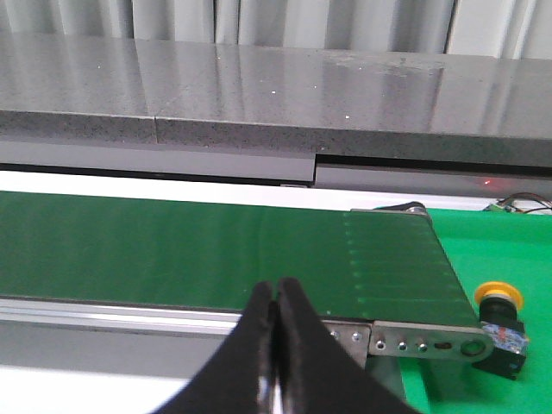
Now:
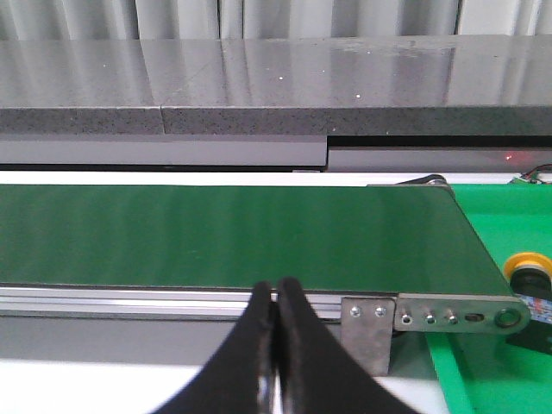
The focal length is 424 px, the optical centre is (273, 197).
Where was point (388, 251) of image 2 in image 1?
[367, 278]
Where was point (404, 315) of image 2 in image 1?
[379, 341]
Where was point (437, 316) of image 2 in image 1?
[409, 344]
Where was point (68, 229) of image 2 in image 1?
[61, 241]
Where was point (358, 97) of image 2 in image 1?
[347, 117]
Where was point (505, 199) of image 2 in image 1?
[480, 226]
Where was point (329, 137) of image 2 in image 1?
[318, 155]
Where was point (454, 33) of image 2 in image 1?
[444, 51]
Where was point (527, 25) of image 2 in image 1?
[514, 47]
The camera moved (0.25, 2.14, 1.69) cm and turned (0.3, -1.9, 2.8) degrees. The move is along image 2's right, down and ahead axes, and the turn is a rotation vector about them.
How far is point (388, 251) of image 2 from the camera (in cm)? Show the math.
In image 1: (367, 278)
Lens distortion: small
Without the rotation = (367, 278) rotated by (-0.3, 1.9, -2.8) degrees = (386, 276)
Parallax in y = 276 - 251 = 25 px
Pixels from centre = 276 - 197 = 79 px
Depth = (focal length · move down - pixels from centre · move ahead) / parallax = (424 · 2.14 - 79 · 1.69) / 25 = (907.36 - 133.51) / 25 = 773.85 / 25 = 31.0 cm
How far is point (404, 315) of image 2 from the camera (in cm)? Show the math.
In image 1: (379, 341)
Lens distortion: small
Without the rotation = (379, 341) rotated by (-0.3, 1.9, -2.8) degrees = (401, 339)
Parallax in y = 339 - 315 = 24 px
Pixels from centre = 339 - 197 = 142 px
Depth = (focal length · move down - pixels from centre · move ahead) / parallax = (424 · 2.14 - 142 · 1.69) / 24 = (907.36 - 239.98) / 24 = 667.38 / 24 = 27.8 cm
